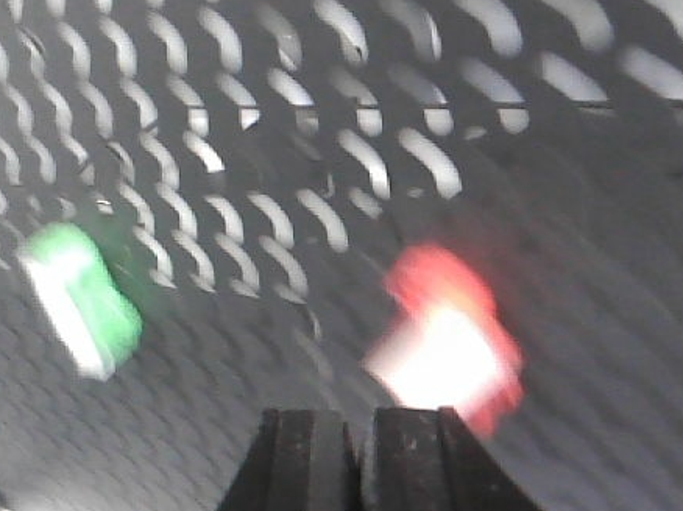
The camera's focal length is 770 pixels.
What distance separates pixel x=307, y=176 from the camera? The depth is 203 millimetres.
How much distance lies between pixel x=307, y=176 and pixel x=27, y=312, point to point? roughly 152 millimetres
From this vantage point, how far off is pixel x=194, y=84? Estimated at 202 millimetres.
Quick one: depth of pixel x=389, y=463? Around 88 millimetres.
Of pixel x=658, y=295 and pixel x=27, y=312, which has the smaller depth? Pixel x=658, y=295 is nearer the lens.
